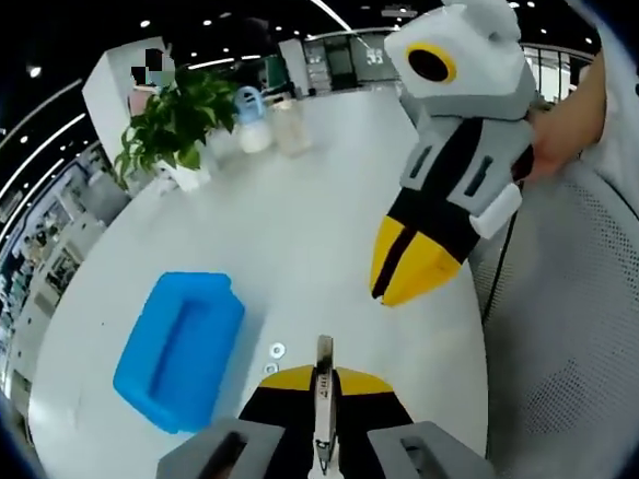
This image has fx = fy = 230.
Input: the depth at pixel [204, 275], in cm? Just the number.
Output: 22.9
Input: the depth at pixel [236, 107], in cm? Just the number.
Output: 56.8
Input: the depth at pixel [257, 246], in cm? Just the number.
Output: 32.5
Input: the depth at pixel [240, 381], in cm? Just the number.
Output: 18.5
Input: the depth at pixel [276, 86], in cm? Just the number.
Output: 150.0
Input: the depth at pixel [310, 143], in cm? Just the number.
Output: 60.5
